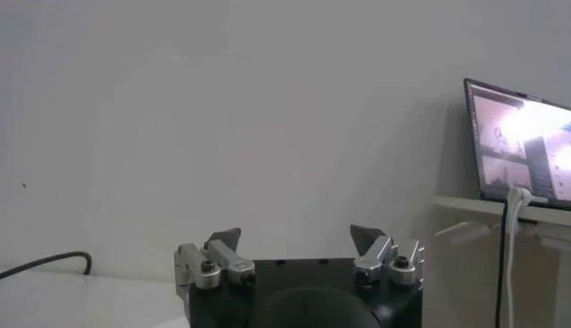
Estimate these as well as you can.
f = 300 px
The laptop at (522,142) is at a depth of 0.60 m.
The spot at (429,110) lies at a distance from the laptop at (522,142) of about 0.19 m.
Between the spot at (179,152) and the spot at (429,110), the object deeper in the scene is the spot at (429,110).
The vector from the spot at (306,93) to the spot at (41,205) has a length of 0.49 m.
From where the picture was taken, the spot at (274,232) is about 0.56 m away.
